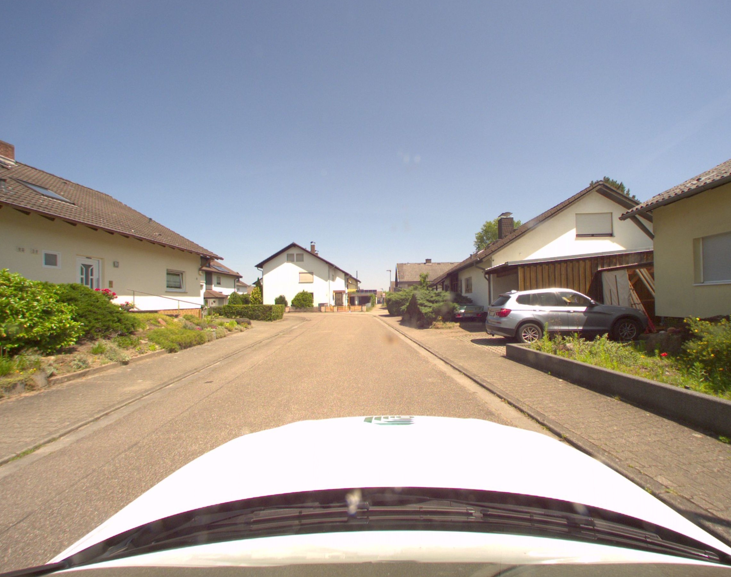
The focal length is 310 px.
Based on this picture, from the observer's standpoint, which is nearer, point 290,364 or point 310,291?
point 290,364

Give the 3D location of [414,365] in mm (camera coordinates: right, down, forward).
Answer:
(1154, 1783, 7097)

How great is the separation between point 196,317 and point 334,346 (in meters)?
8.15

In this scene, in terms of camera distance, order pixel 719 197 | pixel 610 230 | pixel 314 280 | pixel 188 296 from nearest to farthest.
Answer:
pixel 719 197
pixel 610 230
pixel 188 296
pixel 314 280

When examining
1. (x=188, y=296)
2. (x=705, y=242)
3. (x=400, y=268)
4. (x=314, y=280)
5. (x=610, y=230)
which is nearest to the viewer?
(x=705, y=242)

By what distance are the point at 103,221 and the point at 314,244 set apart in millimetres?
34783

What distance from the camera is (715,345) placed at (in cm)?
452

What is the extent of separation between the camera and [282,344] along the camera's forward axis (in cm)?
1172

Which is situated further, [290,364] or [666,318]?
[666,318]

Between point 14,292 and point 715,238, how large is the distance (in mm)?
15807

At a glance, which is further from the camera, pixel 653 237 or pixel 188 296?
pixel 188 296

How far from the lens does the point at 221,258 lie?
62.9 feet

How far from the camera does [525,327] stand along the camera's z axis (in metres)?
8.96

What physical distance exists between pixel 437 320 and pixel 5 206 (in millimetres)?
15322

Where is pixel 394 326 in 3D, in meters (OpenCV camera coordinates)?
(1.73, 2.18, 17.76)

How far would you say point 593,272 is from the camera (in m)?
11.9

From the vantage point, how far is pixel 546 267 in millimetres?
12002

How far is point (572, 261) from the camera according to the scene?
1194 centimetres

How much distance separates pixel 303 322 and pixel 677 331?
21.1 m

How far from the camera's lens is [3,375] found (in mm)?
5701

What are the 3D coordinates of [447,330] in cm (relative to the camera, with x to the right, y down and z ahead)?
(382, 194, 1408)

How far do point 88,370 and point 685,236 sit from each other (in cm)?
1489

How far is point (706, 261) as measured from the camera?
747cm
